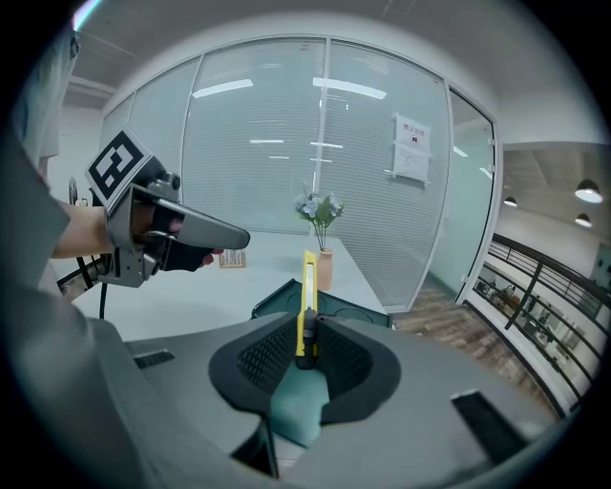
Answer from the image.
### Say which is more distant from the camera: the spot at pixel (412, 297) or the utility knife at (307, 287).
the spot at pixel (412, 297)

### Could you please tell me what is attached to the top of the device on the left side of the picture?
A black-and-white square marker

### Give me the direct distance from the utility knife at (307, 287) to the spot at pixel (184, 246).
about 152 mm

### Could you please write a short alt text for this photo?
A fisheye view of a gripper at a white table in an office with glass partitions.

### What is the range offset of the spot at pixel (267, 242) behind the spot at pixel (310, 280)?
about 736 mm

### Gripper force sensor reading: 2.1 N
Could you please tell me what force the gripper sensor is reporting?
2.1 N

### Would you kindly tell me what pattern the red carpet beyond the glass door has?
It's a wood-look floor, not red carpet.

